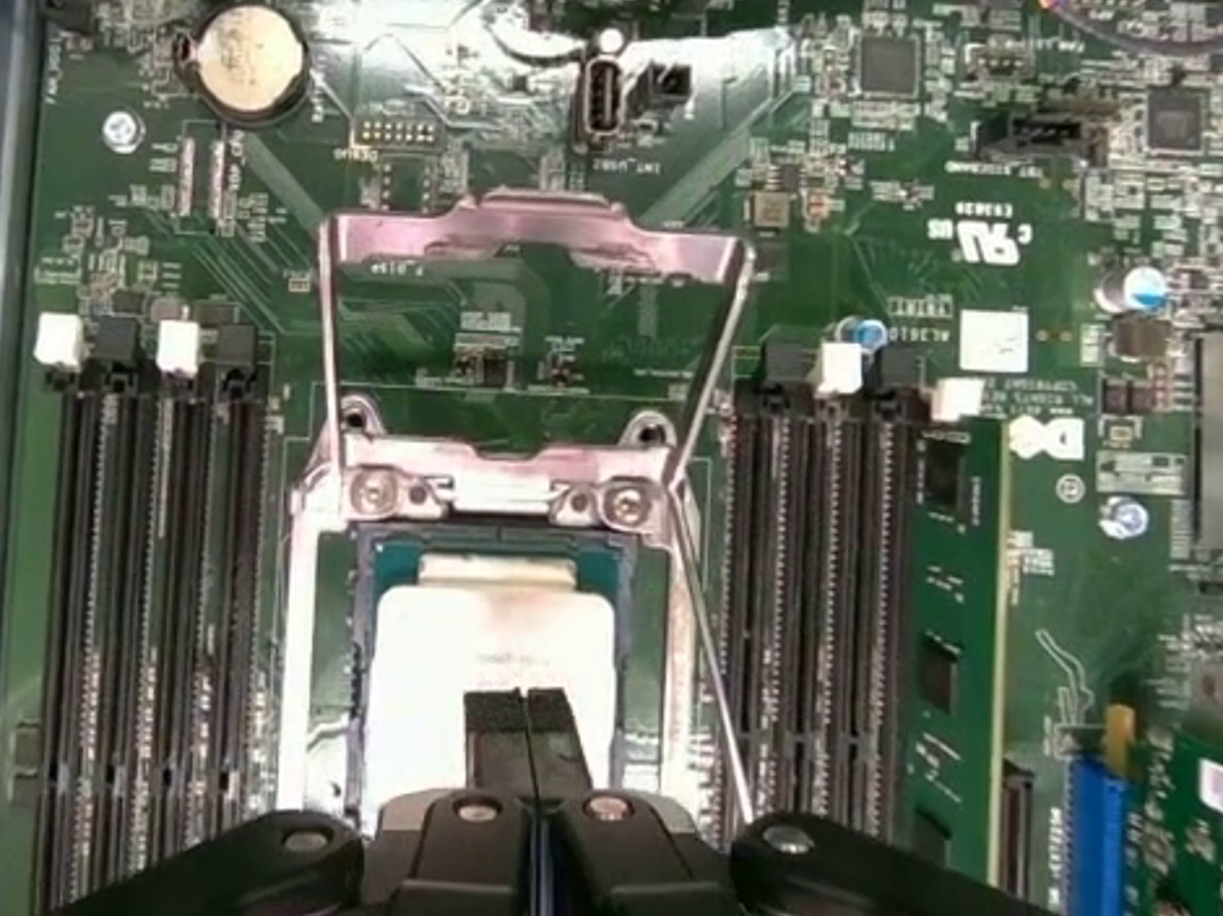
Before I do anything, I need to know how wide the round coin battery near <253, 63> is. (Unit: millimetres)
21 mm
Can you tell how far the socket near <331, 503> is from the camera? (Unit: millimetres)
190 mm
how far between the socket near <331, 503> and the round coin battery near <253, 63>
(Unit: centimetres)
8.2 cm
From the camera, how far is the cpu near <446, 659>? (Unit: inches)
7.2 in
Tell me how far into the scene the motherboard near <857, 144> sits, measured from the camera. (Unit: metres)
0.199 m
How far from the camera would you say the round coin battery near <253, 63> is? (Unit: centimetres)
19.0 cm
